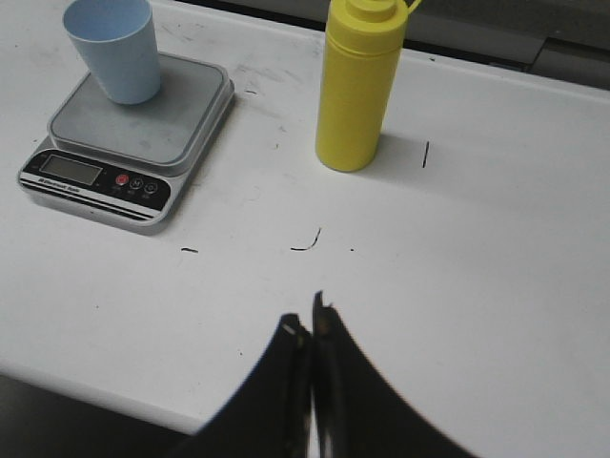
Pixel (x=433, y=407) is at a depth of 35.9 centimetres.
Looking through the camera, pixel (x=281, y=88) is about 54.7 centimetres away.
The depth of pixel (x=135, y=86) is 44.7 centimetres.
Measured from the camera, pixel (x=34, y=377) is 36.0 centimetres away.
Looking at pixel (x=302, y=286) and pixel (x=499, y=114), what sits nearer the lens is pixel (x=302, y=286).
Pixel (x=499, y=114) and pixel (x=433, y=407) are 34.2 centimetres apart.
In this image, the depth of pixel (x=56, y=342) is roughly 37.6 centimetres.
